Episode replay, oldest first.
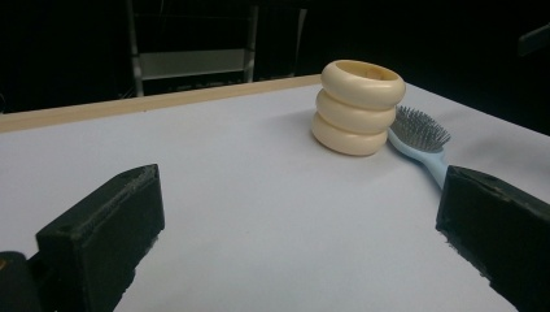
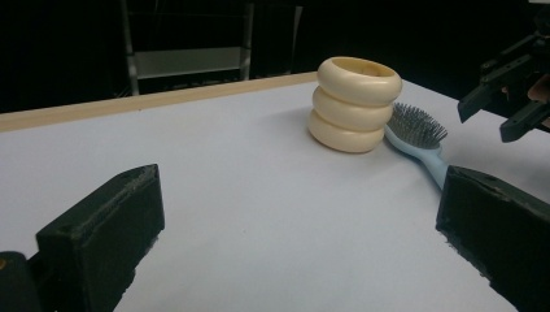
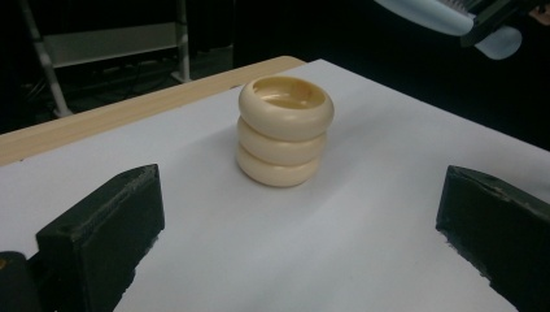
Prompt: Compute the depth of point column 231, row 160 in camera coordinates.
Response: About 35.0 centimetres.

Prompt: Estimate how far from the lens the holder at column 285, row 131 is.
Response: The depth is 27.2 centimetres.

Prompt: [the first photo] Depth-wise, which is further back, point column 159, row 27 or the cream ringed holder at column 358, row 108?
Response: It would be point column 159, row 27.

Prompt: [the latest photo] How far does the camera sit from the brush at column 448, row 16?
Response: Roughly 21.9 centimetres.

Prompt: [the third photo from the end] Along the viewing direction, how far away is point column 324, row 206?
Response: About 28.0 centimetres.

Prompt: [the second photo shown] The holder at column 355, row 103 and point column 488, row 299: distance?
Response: Roughly 21.3 centimetres.

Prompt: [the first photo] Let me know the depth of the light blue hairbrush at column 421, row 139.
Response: Looks like 37.8 centimetres.

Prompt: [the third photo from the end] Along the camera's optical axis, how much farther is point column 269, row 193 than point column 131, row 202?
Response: 21.5 centimetres, approximately.

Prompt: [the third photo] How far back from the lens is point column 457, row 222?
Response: Around 8.1 centimetres.

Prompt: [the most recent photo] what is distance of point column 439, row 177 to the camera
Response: About 38.6 centimetres from the camera.

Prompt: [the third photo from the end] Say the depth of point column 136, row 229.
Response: It's about 7.2 centimetres away.

